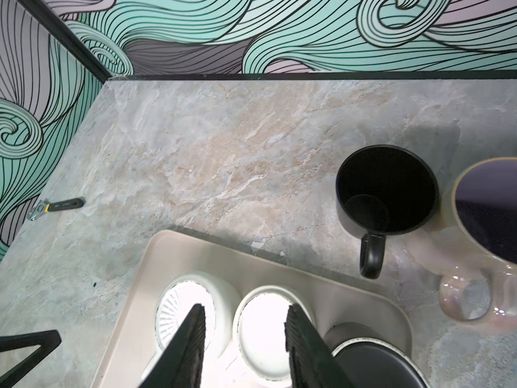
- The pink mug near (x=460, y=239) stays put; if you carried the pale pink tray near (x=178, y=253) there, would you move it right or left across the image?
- right
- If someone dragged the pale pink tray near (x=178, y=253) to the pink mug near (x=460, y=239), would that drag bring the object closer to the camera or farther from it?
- closer
